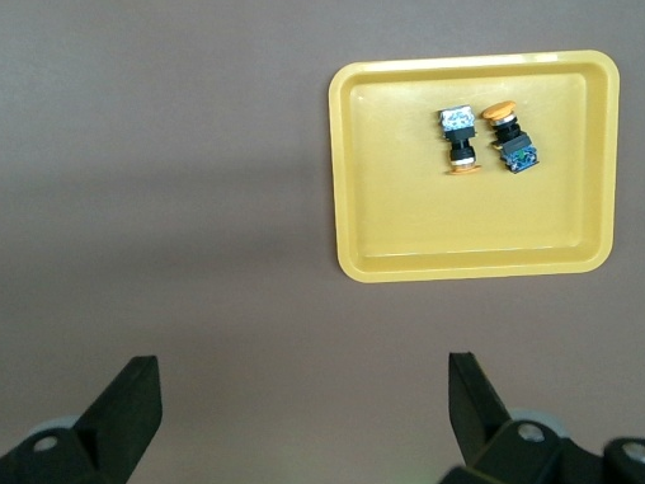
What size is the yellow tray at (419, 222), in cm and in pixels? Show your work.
Physical size ≈ 33.2 cm
Opposite edges: (334, 174), (615, 159)
Size in the image = sqrt((615 - 334)^2 + (174 - 159)^2) = 281 px
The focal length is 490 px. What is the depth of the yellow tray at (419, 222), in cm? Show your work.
Distance = focal length * physical size / size in the image = 490 * 33.2 / 281 = 57.9 cm
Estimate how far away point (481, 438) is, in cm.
11.5
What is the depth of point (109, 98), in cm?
59.6
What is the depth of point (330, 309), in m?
0.64
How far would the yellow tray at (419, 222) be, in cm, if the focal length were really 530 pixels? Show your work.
Distance = focal length * physical size / size in the image = 530 * 33.2 / 281 = 62.6 cm
